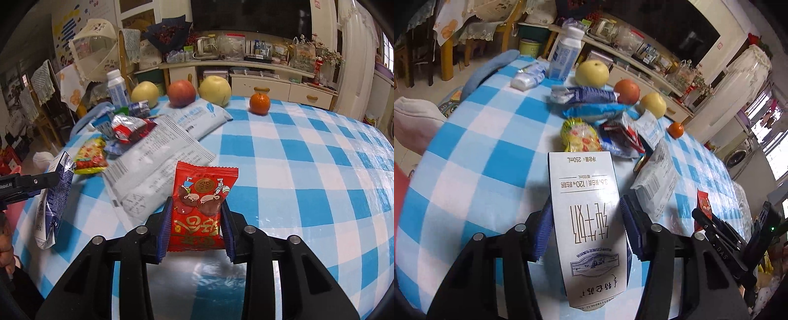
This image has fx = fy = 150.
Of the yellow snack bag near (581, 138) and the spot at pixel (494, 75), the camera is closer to the yellow snack bag near (581, 138).
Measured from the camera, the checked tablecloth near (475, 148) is 6.0 in away.
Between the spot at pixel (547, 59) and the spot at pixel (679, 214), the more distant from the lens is the spot at pixel (547, 59).
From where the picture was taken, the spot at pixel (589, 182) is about 4.5 in away.
